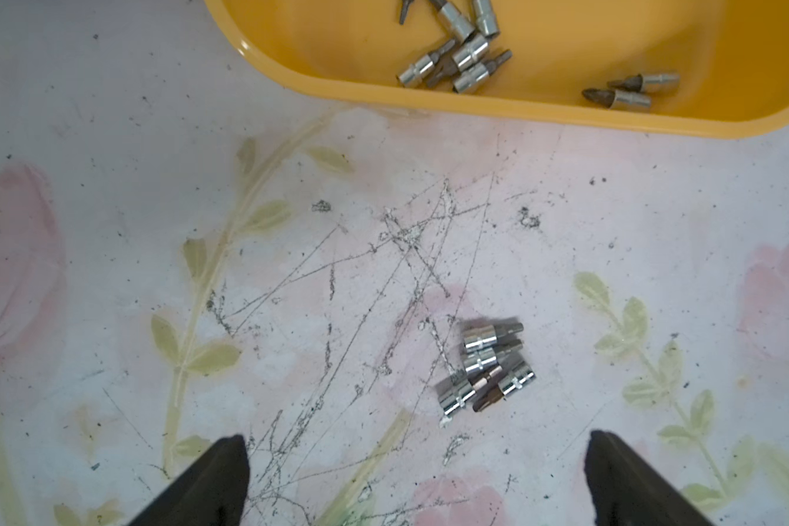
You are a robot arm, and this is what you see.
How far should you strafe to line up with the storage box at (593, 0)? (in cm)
Right 8.9 centimeters.

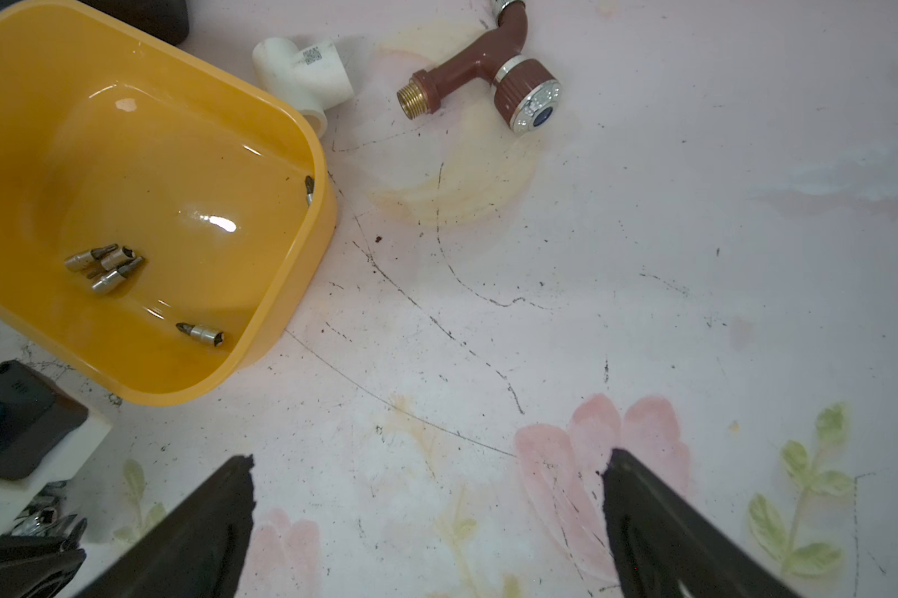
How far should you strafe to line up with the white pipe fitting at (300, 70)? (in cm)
Left 8.2 centimeters.

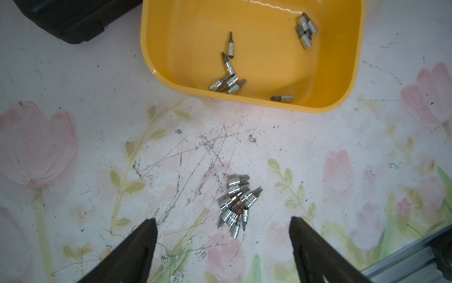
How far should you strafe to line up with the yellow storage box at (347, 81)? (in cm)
Right 14.8 centimeters.

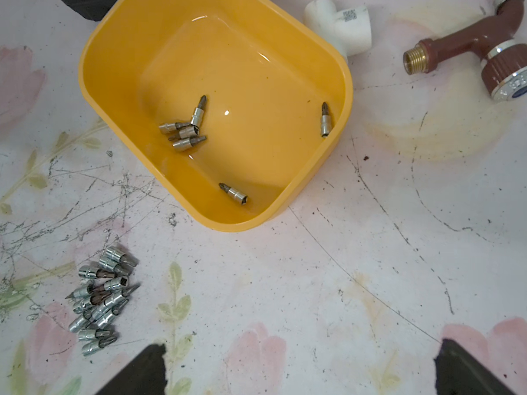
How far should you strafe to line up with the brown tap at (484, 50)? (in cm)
Right 15.7 centimeters.

